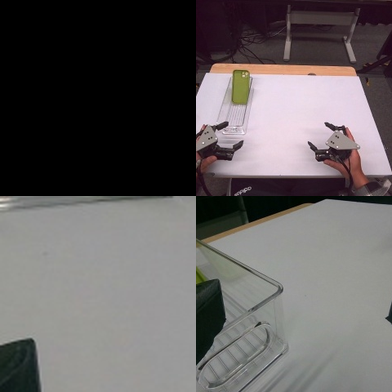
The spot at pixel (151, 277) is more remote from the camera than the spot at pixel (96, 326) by 5.8 cm.
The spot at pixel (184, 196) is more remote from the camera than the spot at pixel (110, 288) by 18.2 cm.
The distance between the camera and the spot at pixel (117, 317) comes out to 26.5 cm.
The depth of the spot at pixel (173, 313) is 27.9 cm.
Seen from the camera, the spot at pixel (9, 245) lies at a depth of 31.4 cm.
